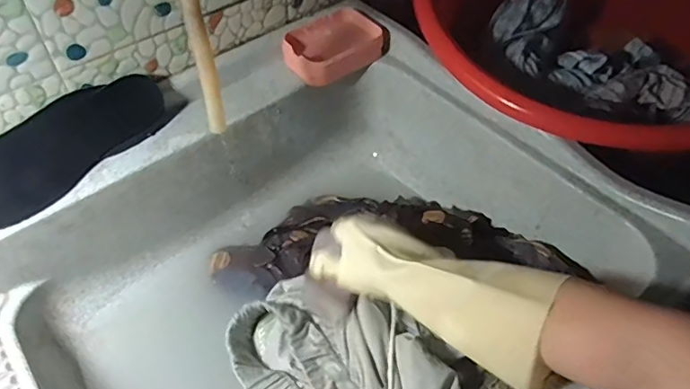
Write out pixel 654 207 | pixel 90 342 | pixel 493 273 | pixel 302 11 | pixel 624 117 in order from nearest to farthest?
pixel 493 273 → pixel 654 207 → pixel 90 342 → pixel 624 117 → pixel 302 11

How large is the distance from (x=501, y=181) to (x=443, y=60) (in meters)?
0.164

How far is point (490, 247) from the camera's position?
1.989 ft

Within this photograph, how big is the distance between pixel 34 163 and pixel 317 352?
1.224ft

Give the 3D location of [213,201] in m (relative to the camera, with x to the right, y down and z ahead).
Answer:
(-0.174, 0.011, 0.661)

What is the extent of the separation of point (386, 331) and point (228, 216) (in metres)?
0.282

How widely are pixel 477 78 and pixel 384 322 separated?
0.303 m

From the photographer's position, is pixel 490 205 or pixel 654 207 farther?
pixel 490 205

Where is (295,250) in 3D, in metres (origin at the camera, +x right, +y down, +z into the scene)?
(-0.067, 0.077, 0.674)

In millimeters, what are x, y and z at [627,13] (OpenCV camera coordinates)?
(479, -302, 924)

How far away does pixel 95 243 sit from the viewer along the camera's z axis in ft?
1.908

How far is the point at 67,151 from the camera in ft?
1.818

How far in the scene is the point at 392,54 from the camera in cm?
70.5

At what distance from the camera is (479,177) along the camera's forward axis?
66.0 cm

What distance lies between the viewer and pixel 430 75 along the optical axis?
2.209 ft

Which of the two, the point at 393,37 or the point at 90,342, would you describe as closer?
the point at 90,342

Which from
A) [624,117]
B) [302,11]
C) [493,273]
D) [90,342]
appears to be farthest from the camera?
[302,11]

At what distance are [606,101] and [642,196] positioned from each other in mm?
165

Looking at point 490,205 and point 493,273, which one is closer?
point 493,273

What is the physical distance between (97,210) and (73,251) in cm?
6.0

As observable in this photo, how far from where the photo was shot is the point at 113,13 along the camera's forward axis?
1.767 feet

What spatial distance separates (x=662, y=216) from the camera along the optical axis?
51.6 cm

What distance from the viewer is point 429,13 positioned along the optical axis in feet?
2.208
